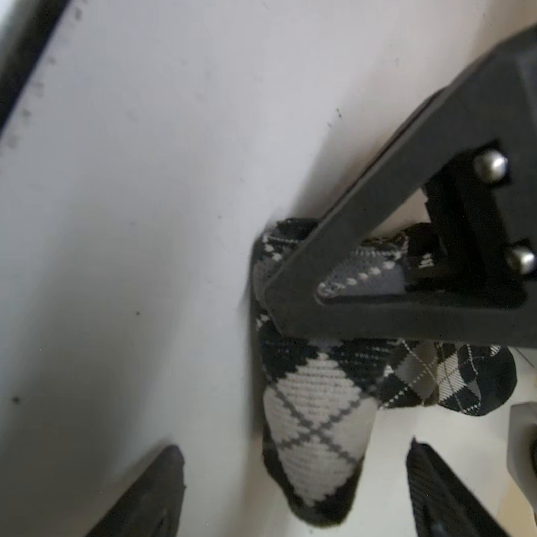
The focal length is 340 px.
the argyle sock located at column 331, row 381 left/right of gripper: right
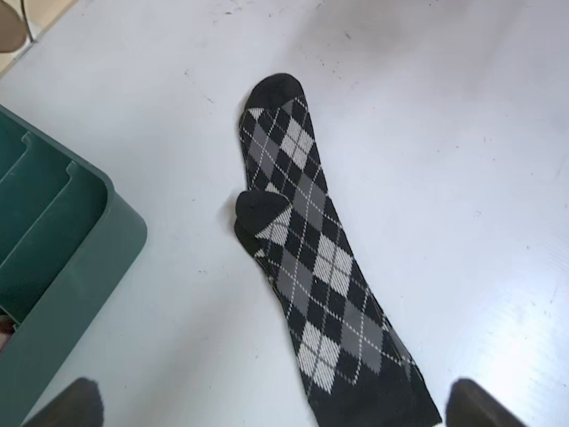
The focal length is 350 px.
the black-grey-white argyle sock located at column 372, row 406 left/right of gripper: right
